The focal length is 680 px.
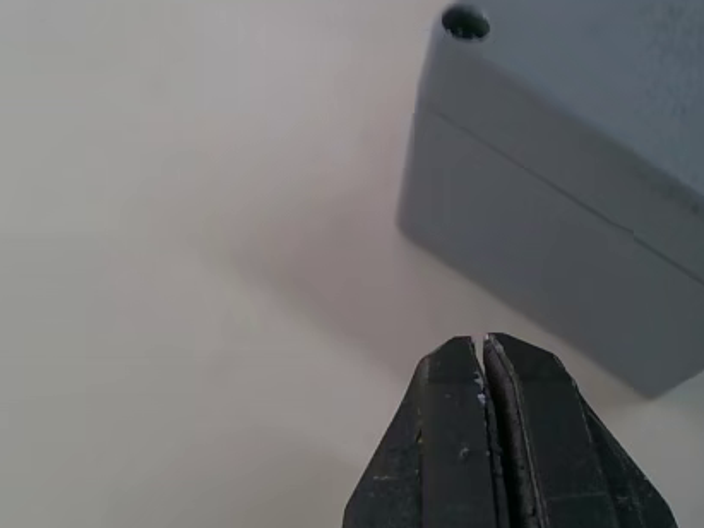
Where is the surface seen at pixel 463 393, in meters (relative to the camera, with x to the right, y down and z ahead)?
(0.012, 0.014, 0.073)

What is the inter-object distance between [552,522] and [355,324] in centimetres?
9.0

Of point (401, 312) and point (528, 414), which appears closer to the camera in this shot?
point (528, 414)

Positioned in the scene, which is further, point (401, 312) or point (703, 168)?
point (401, 312)

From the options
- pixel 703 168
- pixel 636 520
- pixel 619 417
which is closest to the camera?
pixel 636 520

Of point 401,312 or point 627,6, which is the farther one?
point 401,312

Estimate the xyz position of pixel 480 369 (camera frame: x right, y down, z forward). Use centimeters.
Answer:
(1.5, 1.3, 7.9)

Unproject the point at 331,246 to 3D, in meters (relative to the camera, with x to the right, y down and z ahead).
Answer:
(-0.004, -0.004, 0.152)

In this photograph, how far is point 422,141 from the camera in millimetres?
127

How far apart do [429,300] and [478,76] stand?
2.16 inches

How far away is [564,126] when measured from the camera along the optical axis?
0.349 feet

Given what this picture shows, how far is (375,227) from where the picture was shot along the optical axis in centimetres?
15.5

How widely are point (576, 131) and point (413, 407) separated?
5.7cm

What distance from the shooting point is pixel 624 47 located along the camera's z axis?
0.369 feet

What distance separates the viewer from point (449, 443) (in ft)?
0.22

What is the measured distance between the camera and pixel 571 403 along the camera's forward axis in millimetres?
71

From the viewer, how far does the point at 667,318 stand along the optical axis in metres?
0.12

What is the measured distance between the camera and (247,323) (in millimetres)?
141

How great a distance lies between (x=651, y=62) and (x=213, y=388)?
0.326 ft

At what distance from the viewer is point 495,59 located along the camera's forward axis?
4.24 inches

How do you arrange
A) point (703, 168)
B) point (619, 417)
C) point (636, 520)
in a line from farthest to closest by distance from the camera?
point (619, 417)
point (703, 168)
point (636, 520)

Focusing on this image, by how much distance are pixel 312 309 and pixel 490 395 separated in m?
0.07
